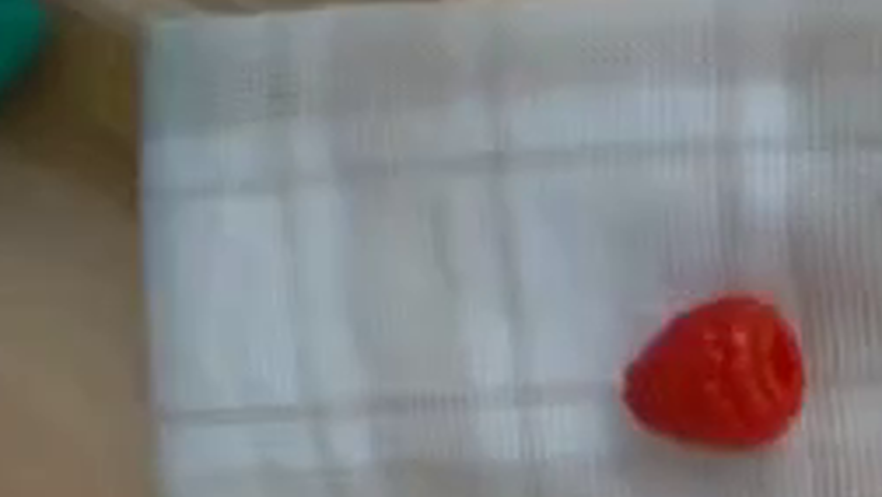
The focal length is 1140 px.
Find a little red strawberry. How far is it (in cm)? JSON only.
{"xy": [712, 379], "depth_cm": 17.2}
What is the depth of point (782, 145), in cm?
17.6
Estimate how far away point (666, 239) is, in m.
0.181
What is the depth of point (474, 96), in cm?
18.4
